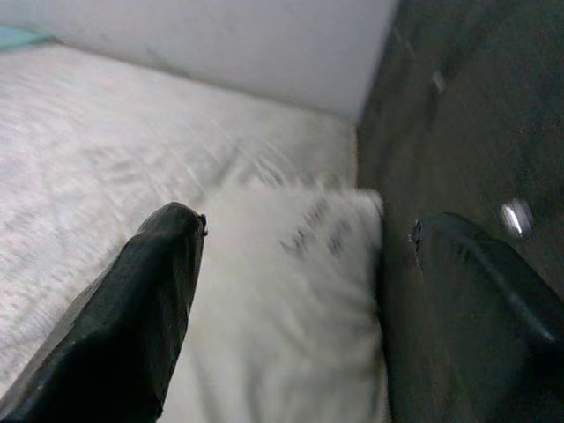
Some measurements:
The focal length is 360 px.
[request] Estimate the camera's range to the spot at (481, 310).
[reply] Estimated at 7 cm.
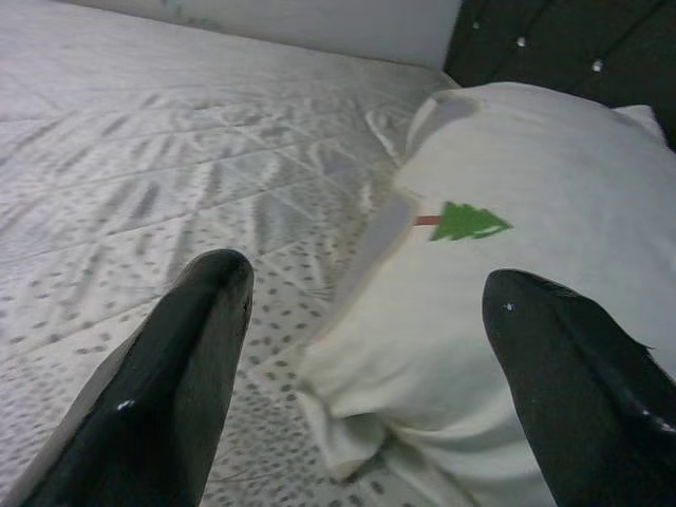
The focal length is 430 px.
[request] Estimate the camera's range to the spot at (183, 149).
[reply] Estimated at 58 cm.
